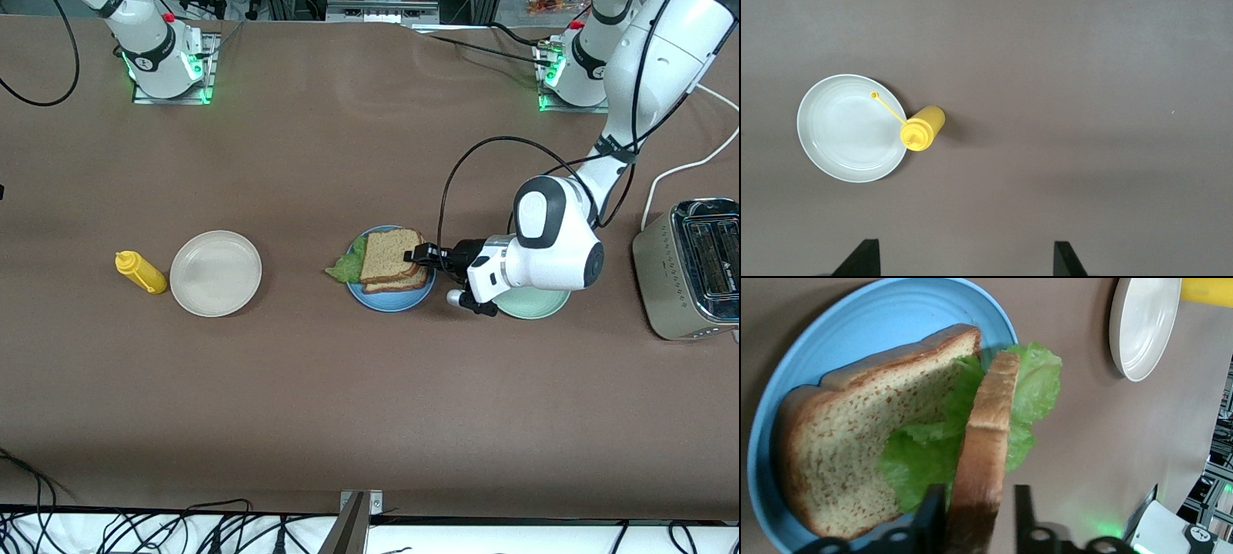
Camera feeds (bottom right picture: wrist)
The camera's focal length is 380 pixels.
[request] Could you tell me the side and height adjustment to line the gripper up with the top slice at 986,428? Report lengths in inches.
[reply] right 0.1 in / up 1.3 in
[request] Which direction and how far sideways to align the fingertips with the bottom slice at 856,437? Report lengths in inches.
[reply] left 3.0 in
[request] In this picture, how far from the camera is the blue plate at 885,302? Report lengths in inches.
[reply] approximately 8.9 in
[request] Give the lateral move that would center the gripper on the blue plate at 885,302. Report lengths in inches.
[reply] left 2.4 in
